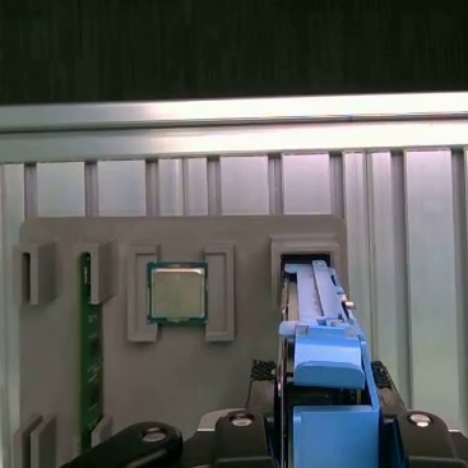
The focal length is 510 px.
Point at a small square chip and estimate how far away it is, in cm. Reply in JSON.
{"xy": [177, 283], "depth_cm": 30.4}
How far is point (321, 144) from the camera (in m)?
0.328
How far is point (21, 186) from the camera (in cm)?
32.3
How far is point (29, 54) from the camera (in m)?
1.131
